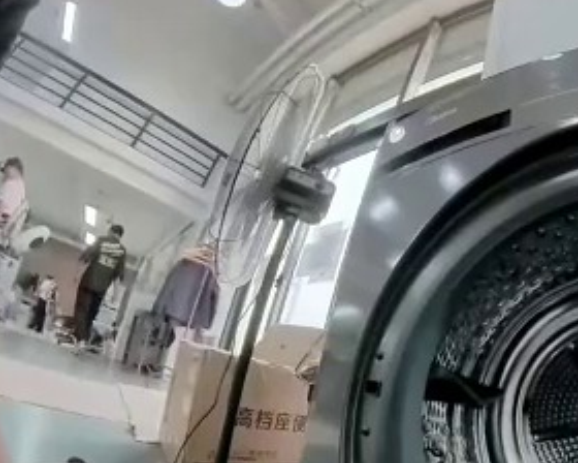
The surface at (415,209) and the open washing machine @ (428,220): distance? Answer in a sentence.
The distance from the surface at (415,209) to the open washing machine @ (428,220) is 2.5 centimeters.
does the surface at (415,209) sit closer to the lens than the surface at (203,333) does
True or false?
true
Work out how far the surface at (349,106) is from the surface at (310,439). Answer in a sentence.
Measured point to point, the surface at (349,106) and the surface at (310,439) are 398.5 centimeters apart.
Is the gap between the camera and the open washing machine @ (428,220) smaller than 16 centimeters? True or false?
false
How far away from the viewer does the surface at (310,439) sit? Answer in a sentence.
Relative to the camera, the surface at (310,439) sits at a depth of 28.1 centimeters.
how far away is the surface at (318,304) from the camera in this shot
Answer in a sentence.
Measured from the camera, the surface at (318,304) is 225.6 centimeters away.
